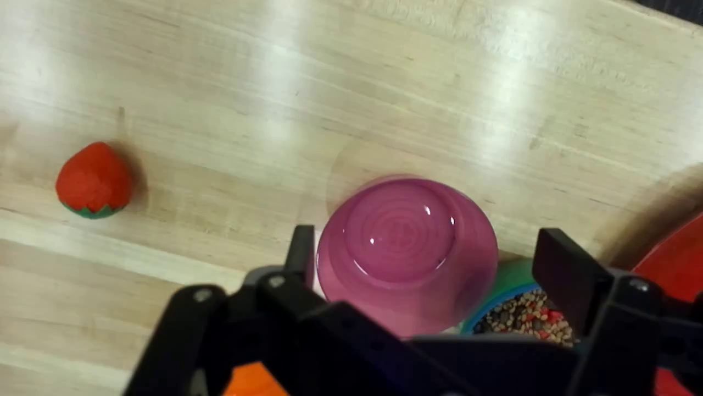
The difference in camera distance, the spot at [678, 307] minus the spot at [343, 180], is -7.2 inches.
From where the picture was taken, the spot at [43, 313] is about 13.6 inches away.
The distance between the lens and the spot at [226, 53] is 10.5 inches.
